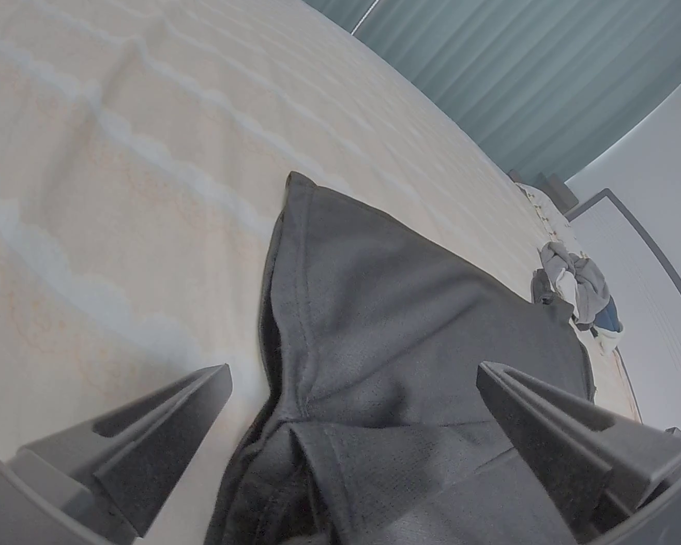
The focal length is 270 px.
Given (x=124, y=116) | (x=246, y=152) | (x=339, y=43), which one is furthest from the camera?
(x=339, y=43)

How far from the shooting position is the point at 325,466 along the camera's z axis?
87mm

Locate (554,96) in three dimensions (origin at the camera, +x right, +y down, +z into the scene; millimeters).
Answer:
(1267, -1002, 1088)

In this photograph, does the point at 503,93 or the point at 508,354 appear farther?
the point at 503,93

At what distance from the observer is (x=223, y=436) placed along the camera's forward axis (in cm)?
8.5

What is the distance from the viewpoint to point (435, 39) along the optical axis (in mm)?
1013

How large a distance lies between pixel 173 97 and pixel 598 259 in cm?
187.3

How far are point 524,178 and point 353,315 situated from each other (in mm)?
2047

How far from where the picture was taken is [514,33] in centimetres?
88.4

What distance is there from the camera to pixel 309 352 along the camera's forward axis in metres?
0.115

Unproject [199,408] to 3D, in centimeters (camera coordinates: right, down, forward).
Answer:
(-4.3, 4.3, 7.4)

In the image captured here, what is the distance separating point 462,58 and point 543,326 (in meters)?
1.457

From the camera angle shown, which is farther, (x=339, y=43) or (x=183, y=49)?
(x=339, y=43)

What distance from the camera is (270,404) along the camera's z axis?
101mm

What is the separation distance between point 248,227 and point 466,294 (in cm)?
18.5

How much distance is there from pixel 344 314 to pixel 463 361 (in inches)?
4.01

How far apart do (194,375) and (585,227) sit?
196.2cm

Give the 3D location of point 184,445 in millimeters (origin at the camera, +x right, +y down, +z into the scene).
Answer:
(-45, 51, 65)

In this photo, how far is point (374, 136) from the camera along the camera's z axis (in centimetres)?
30.3

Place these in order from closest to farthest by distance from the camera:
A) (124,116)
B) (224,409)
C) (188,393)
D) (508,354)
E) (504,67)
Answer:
(188,393) → (224,409) → (124,116) → (508,354) → (504,67)

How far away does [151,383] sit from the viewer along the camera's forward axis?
7.9cm

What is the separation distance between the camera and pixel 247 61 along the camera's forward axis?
0.720ft

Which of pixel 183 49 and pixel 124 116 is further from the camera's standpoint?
pixel 183 49
